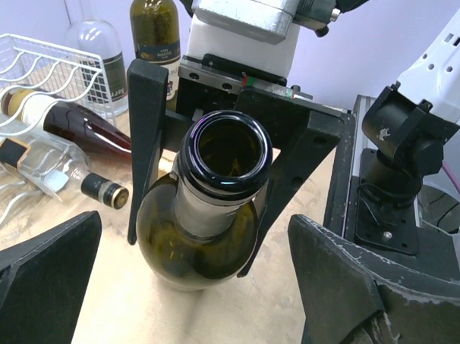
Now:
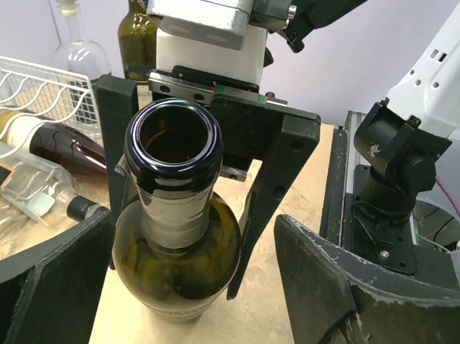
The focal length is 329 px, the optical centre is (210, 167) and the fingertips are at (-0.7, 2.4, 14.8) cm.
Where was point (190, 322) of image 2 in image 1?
[197, 293]
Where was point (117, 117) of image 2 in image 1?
[146, 101]
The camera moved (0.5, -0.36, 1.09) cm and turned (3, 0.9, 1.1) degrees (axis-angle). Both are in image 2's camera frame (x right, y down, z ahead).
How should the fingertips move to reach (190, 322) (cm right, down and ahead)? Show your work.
Same point in image 1: (197, 293)
Lens distortion: small
Corrected for the turn = (197, 293) rotated by (-3, -0.9, -1.1) degrees = (194, 314)
Parallax in y = 314 - 322 = -8 px, too small to triangulate
Depth by eye ~ 33.0 cm
Right of the camera ~ -2.0 cm
Down from the camera ~ 15.7 cm
From the fingertips = (right, down, depth) - fingertips = (-2.0, 15.7, 33.0) - (-0.7, 2.4, 14.8) = (-1.3, 13.3, 18.2) cm
If I closed now, would that point be between the fingertips? no
